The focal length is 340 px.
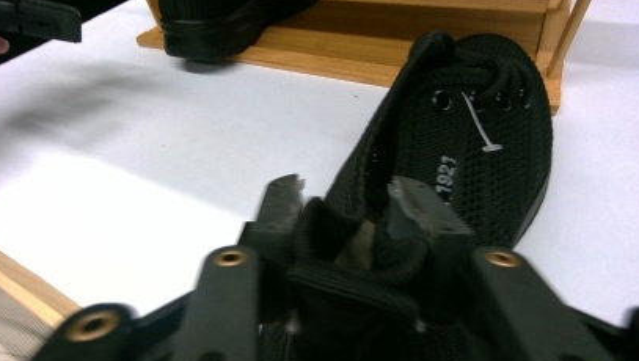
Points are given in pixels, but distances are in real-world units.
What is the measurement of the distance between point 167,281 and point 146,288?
0.47 inches

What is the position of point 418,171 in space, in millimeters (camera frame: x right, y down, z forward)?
(49, -4, 169)

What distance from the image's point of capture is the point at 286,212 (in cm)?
8.9

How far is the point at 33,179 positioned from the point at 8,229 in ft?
0.169

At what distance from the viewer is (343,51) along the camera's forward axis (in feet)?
1.150

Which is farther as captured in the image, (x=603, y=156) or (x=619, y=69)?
(x=619, y=69)

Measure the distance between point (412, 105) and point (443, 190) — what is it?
0.162 ft

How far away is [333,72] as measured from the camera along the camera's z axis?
32.1 cm

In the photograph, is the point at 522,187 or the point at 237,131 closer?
the point at 522,187

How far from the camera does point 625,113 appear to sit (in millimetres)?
249

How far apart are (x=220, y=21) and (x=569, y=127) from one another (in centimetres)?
31.2

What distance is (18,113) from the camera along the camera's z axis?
351 millimetres

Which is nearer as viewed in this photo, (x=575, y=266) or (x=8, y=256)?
(x=575, y=266)

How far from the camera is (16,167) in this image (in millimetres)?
288

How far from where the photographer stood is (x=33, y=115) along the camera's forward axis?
346mm

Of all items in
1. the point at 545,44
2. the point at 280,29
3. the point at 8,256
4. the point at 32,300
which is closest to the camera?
the point at 32,300

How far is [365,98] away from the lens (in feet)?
0.980

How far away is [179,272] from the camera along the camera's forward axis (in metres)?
0.200

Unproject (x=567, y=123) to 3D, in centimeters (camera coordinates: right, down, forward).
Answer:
(18.1, -4.2, 24.9)

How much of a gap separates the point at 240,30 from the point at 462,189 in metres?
0.292

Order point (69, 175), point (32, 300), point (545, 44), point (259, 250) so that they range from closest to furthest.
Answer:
1. point (259, 250)
2. point (32, 300)
3. point (69, 175)
4. point (545, 44)

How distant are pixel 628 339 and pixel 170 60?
43.8 centimetres

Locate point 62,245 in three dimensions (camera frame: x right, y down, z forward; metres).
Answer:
(-0.172, 0.044, 0.224)
